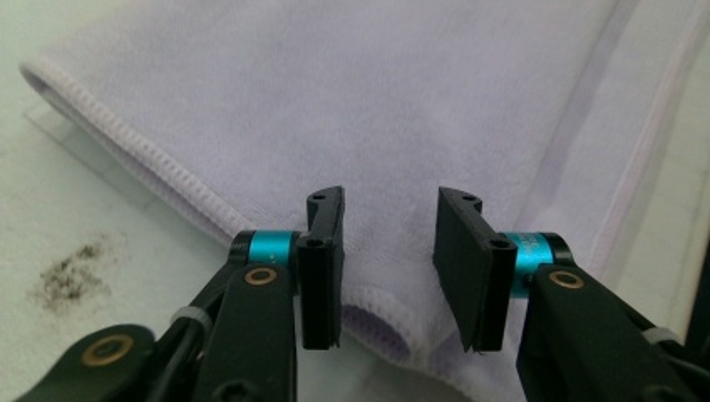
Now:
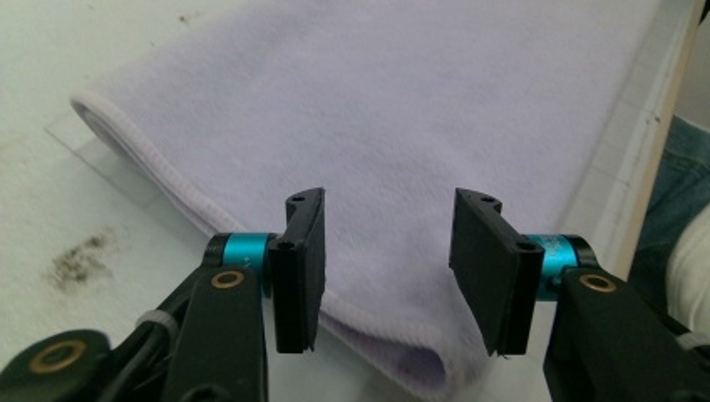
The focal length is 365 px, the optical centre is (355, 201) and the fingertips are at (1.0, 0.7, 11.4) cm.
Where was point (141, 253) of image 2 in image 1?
[143, 266]
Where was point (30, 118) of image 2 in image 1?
[8, 100]
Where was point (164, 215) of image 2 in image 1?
[166, 216]
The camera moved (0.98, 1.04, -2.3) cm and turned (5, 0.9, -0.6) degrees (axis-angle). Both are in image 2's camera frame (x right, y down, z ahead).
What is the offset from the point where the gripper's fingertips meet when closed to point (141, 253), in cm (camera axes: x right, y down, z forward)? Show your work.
Same point in image 1: (143, 266)
Lens distortion: small
Without the rotation = (143, 266) rotated by (-5, -0.9, 0.6) degrees = (130, 298)
Parallax in y = 298 - 253 = 45 px
Pixels from centre = 298 - 201 = 97 px
Depth = (focal length * move down - pixels from centre * move ahead) / parallax = (365 * 1.04 - 97 * (-2.3)) / 45 = (379.6 - (-223.1)) / 45 = 602.7 / 45 = 13.4 cm
Right of the camera = (x - centre x) * depth / focal length = (141 - 355) * 13.4 / 365 = -7.9 cm
Down from the camera = (y - centre y) * depth / focal length = (253 - 201) * 13.4 / 365 = 1.9 cm
From the fingertips = (right, down, depth) - fingertips = (-7.9, 1.9, 13.4) - (1.0, 0.7, 11.4) = (-8.9, 1.2, 2.0) cm
Between the fingers? no
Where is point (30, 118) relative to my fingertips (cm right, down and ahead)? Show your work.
Same point in image 1: (8, 100)
Lens distortion: small
Without the rotation = (8, 100) rotated by (-5, -0.9, 0.6) degrees = (5, 129)
Parallax in x = 5 - 30 = -25 px
Pixels from centre = 5 - 355 = -350 px
Depth = (focal length * move right - pixels from centre * move ahead) / parallax = (365 * 0.98 - (-350) * (-2.3)) / (-25) = (357.7 - 805) / (-25) = -447.3 / (-25) = 17.9 cm
Right of the camera ≈ -16.1 cm
Down from the camera ≈ -4.1 cm
From the fingertips = (right, down, depth) - fingertips = (-16.1, -4.1, 17.9) - (1.0, 0.7, 11.4) = (-17.1, -4.8, 6.5) cm
Between the fingers? no
